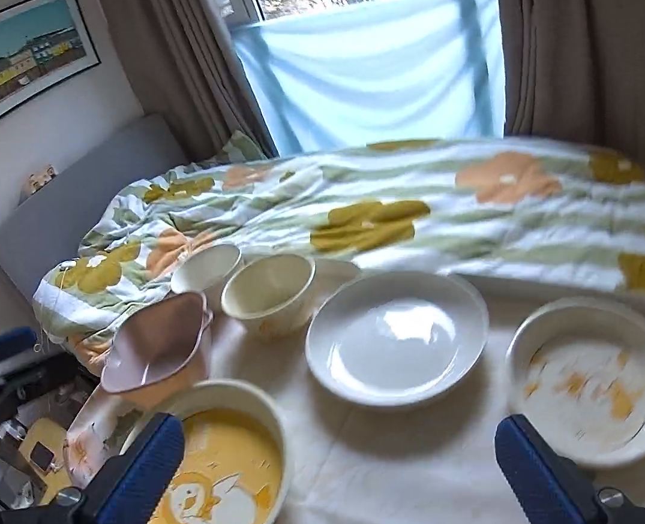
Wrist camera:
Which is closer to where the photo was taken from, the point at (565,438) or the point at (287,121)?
point at (565,438)
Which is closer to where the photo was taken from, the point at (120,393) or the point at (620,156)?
point at (120,393)
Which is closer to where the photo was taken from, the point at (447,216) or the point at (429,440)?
point at (429,440)
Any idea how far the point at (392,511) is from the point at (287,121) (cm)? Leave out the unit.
167.6
